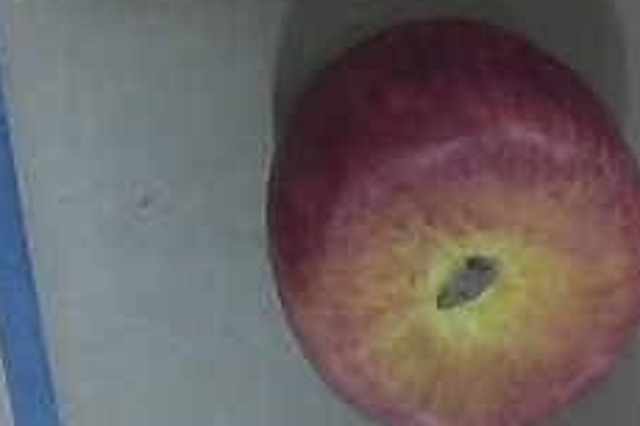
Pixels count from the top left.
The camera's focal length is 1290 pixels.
Q1. Teleop here, how wide is the red apple at pixel (463, 243) so I can set the jaws in cm? Roughly is fine.
A1. approx. 7cm

Q2. Estimate depth: the red apple at pixel (463, 243). In cm, please. Roughly is fine.
A2. approx. 23cm

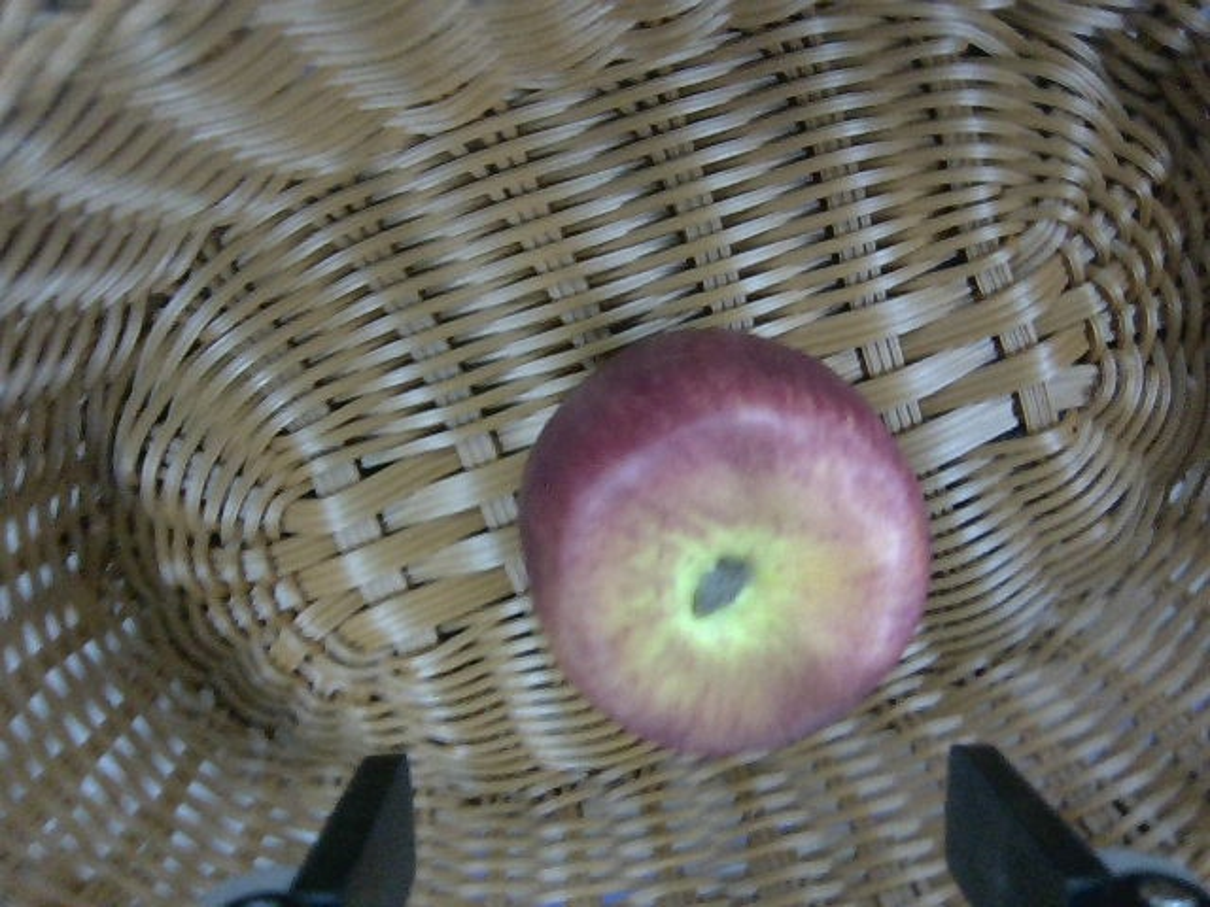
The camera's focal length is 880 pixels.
Q3. Estimate depth: the red apple. In cm, please. Roughly is fine.
A3. approx. 14cm

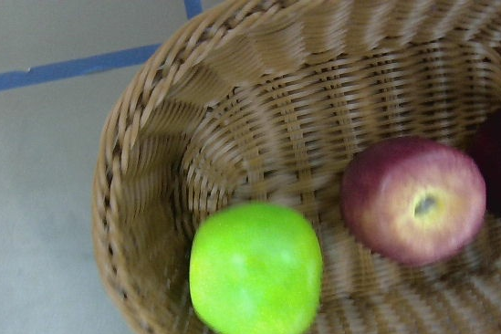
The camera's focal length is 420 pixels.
Q4. Estimate depth: the red apple at pixel (413, 192). In cm, please. Roughly is fine.
A4. approx. 22cm

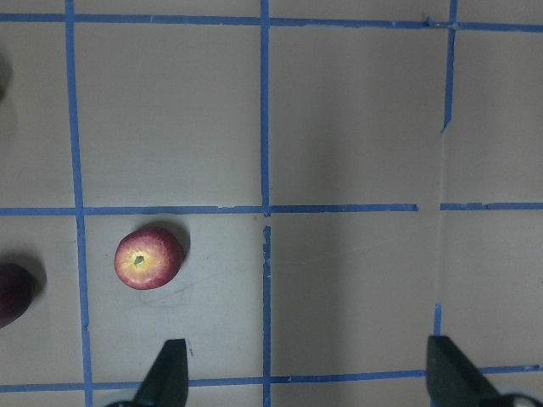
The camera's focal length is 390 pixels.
Q5. Estimate depth: the red apple at pixel (149, 254). In cm, please. Roughly is fine.
A5. approx. 45cm

